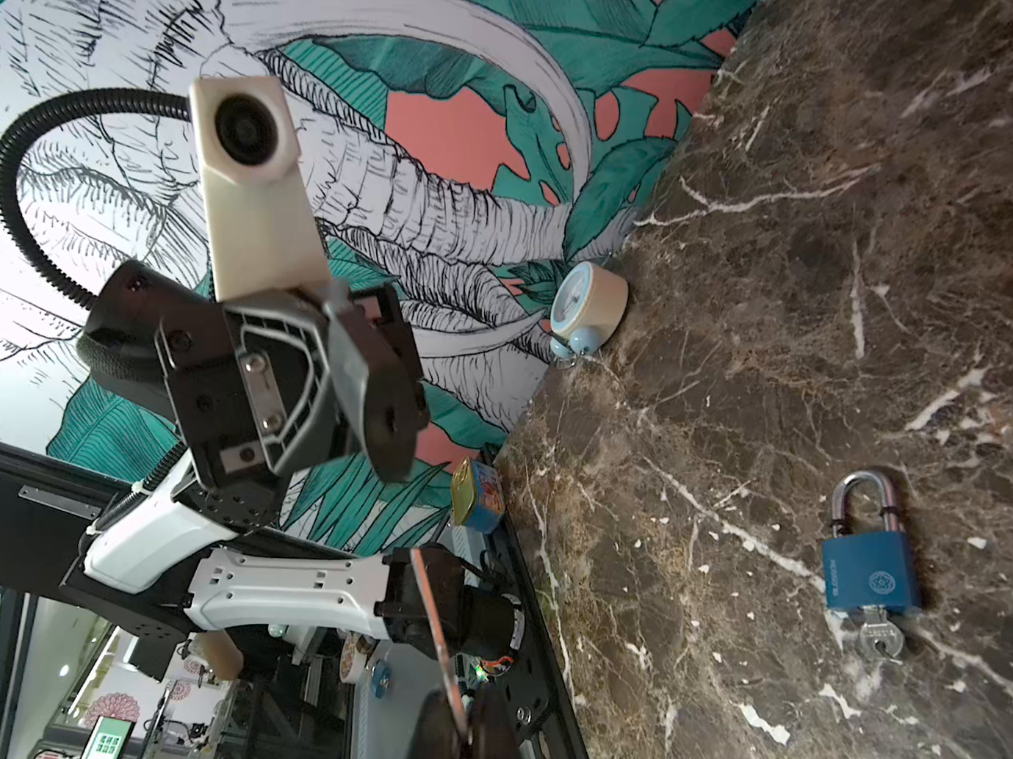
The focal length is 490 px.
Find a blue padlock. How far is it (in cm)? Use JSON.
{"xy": [870, 579], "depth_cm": 24.3}
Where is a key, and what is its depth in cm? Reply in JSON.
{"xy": [881, 638], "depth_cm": 23.7}
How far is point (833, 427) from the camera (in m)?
0.300
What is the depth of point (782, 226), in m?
0.390
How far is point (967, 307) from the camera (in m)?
0.258
